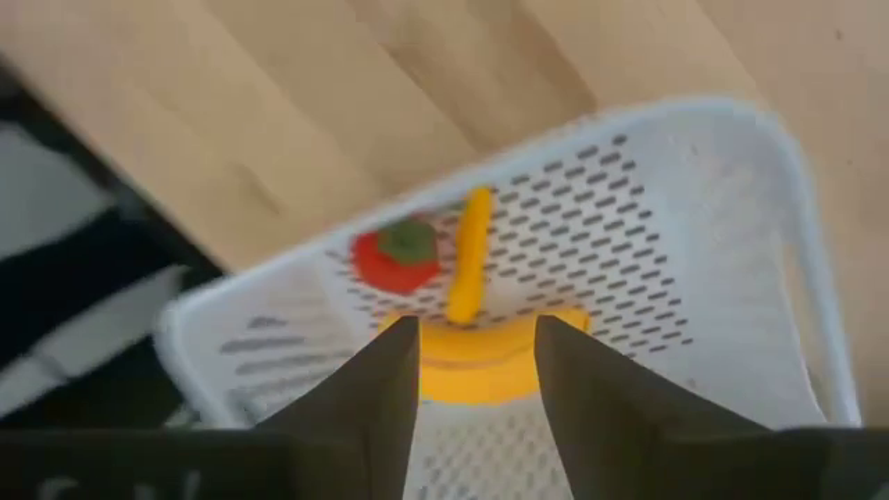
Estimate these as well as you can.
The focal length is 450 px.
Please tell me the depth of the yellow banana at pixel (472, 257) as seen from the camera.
Approximately 7.7 inches.
